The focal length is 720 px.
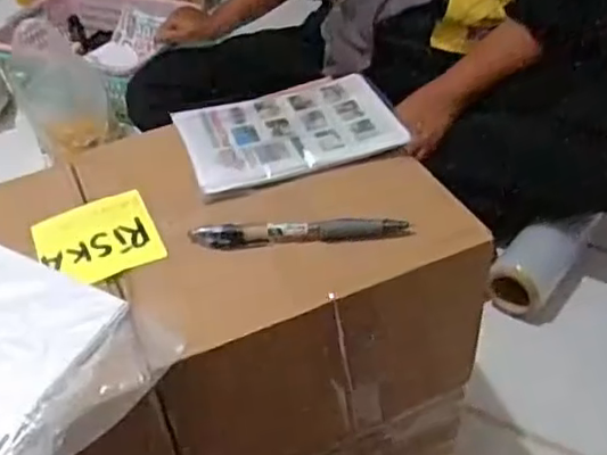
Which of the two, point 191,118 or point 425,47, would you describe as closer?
point 191,118

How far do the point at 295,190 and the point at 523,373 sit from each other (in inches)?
18.53

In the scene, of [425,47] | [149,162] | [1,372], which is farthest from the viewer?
[425,47]

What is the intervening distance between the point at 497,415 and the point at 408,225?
1.159 ft

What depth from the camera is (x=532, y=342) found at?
2.698 ft

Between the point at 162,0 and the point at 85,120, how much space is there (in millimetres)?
375

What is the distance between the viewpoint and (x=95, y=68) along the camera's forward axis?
104.7 cm

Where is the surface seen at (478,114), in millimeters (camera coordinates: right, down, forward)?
(225, -145, 922)

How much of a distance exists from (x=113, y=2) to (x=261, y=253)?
103.1 centimetres

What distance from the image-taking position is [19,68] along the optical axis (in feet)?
3.428

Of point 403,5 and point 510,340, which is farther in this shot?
point 403,5

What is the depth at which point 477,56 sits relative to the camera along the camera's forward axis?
92.0cm

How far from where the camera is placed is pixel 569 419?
78.0 cm

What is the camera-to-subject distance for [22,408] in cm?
36.8

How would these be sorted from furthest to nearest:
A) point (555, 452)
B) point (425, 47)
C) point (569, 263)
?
point (425, 47), point (569, 263), point (555, 452)

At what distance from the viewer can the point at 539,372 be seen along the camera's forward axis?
810 millimetres

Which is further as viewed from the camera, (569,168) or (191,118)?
(569,168)

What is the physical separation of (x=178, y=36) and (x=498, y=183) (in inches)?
21.86

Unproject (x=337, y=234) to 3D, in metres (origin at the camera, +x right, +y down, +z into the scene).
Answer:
(0.021, 0.005, 0.449)

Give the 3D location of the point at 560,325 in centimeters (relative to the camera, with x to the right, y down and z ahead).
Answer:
(29.2, 11.2, 81.4)

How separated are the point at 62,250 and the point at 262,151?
0.153 m

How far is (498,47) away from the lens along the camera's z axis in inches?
35.95

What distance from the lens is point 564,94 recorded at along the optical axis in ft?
2.841
